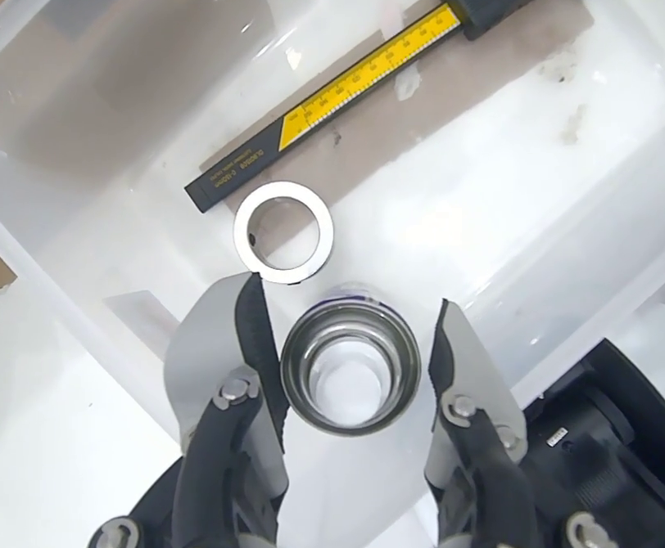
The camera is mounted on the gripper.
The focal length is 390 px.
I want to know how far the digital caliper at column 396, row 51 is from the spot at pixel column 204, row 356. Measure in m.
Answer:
0.175
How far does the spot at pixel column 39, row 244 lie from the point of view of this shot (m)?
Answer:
0.134
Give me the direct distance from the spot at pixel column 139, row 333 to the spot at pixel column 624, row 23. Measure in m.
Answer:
0.278
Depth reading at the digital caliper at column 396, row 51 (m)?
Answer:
0.200
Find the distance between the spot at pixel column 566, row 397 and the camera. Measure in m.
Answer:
0.674
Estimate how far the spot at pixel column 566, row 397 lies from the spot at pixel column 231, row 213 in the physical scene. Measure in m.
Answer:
0.720
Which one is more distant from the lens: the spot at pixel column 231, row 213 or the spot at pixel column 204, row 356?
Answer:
spot at pixel column 231, row 213
